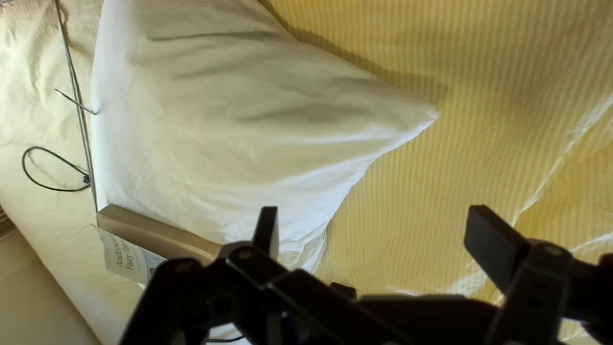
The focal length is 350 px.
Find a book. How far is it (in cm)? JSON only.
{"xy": [158, 235], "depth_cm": 47.4}
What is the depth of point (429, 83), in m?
0.428
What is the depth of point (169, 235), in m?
0.475
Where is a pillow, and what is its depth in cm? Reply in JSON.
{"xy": [215, 119], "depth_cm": 38.2}
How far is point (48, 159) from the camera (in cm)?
82.7
